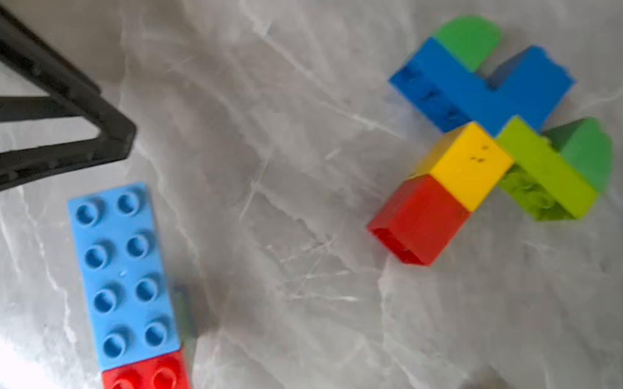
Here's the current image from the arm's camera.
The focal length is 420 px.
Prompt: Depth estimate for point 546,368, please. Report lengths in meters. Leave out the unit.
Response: 0.297

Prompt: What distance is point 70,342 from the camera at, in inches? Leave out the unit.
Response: 8.9

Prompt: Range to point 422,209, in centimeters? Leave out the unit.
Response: 25.5

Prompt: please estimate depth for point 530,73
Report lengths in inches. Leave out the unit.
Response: 11.0

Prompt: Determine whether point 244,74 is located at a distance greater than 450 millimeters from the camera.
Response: no

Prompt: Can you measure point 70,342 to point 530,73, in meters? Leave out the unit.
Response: 0.309

